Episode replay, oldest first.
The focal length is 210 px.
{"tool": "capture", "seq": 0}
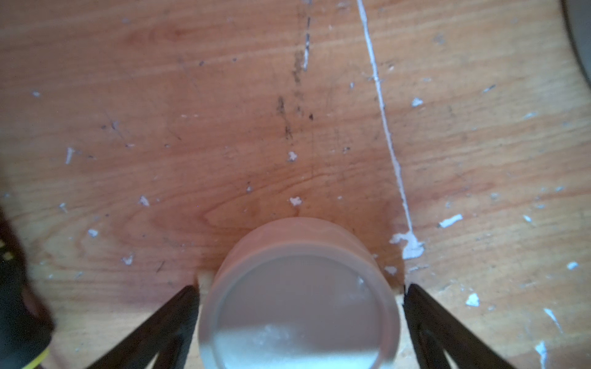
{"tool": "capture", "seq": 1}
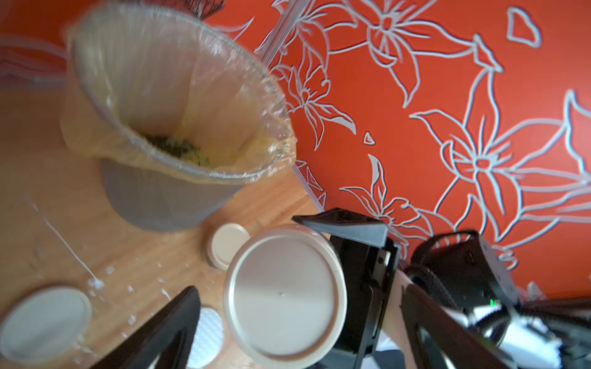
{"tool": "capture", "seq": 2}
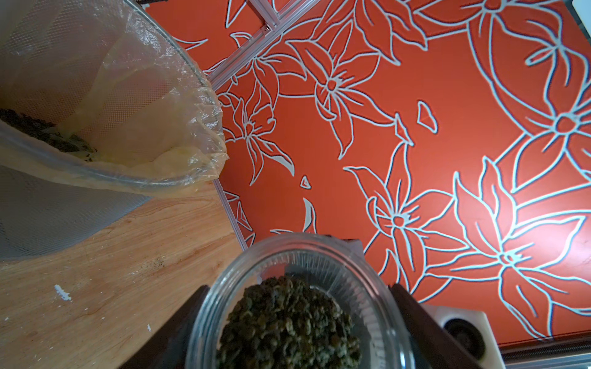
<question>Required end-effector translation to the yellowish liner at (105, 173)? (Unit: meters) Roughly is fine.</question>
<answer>Left: 0.15 m, then up: 0.02 m, then forward: 0.08 m.</answer>
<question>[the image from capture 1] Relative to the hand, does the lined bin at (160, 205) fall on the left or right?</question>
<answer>Left.</answer>
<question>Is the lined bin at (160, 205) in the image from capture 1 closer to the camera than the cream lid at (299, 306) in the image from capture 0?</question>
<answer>No.</answer>
